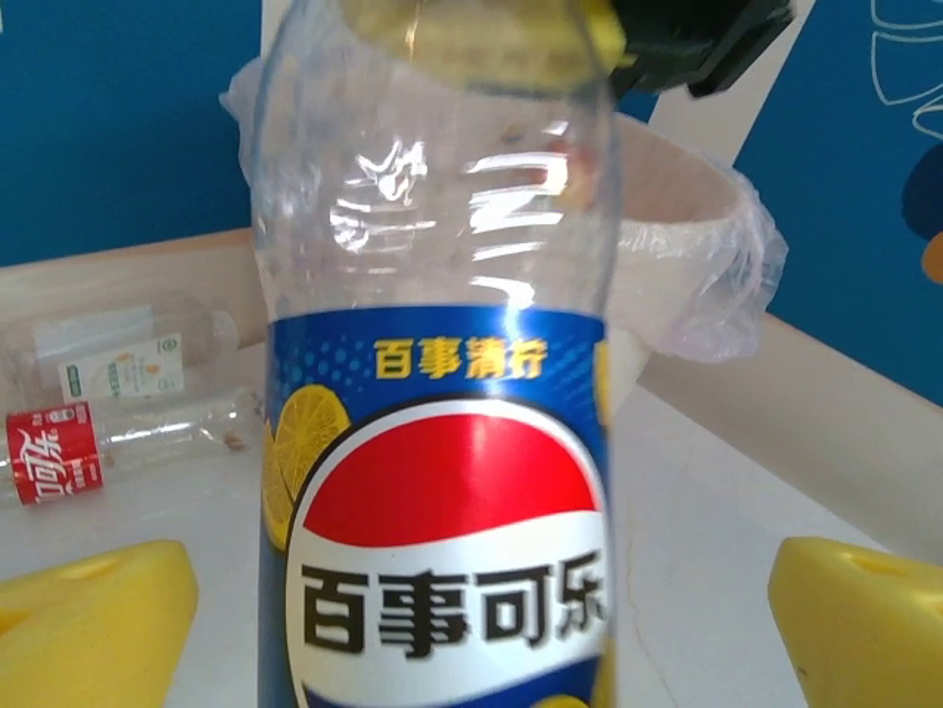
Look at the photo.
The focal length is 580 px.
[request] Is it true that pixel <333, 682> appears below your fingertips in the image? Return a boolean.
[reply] True.
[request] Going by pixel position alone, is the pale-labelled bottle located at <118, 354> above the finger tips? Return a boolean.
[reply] True.
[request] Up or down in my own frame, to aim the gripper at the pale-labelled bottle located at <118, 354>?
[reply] Down.
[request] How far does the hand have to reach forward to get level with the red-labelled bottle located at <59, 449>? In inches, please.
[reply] 9 in.
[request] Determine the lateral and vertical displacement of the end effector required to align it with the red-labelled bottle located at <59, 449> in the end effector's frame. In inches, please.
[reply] Left by 11 in, down by 6 in.
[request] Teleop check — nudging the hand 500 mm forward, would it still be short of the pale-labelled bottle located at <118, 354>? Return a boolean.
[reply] False
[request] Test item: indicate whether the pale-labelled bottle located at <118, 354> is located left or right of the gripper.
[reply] Left.
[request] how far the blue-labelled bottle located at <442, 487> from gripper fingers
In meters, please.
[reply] 0.03 m.
